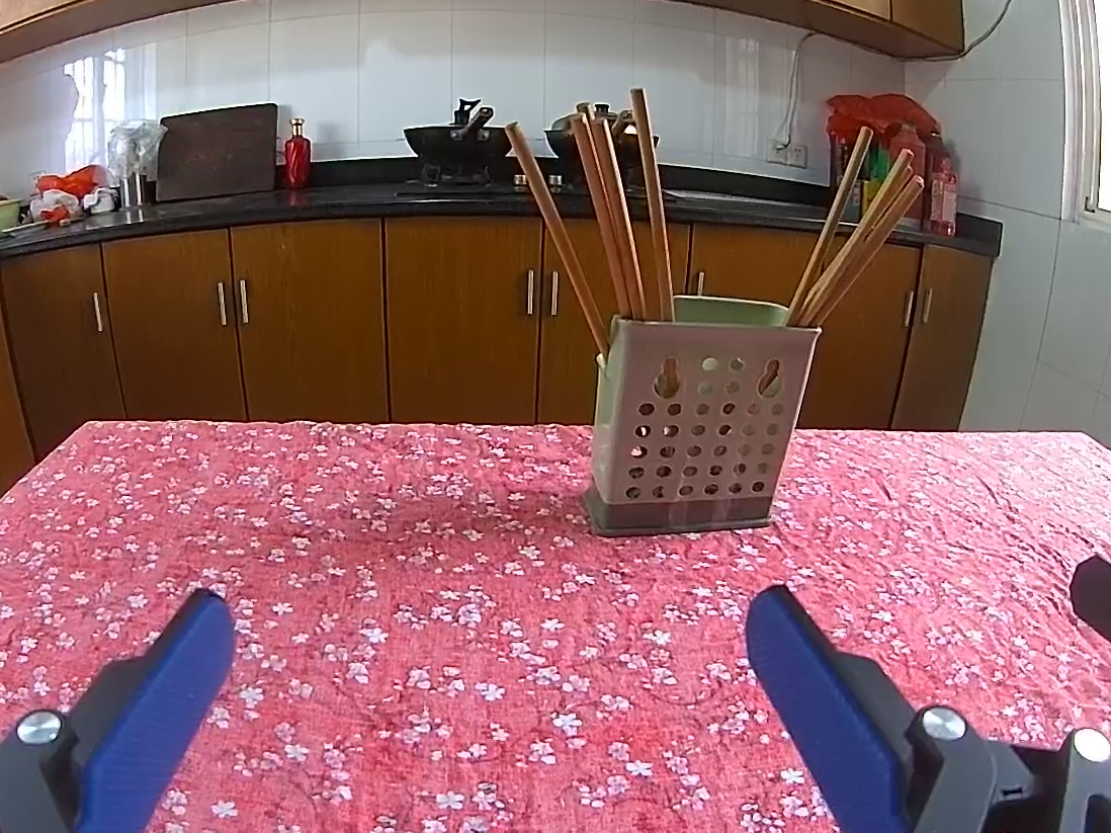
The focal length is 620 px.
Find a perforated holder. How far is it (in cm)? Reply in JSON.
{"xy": [699, 396], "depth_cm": 35.2}
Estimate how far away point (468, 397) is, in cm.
157.5
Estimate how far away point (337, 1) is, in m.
1.604
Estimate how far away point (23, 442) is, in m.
1.469
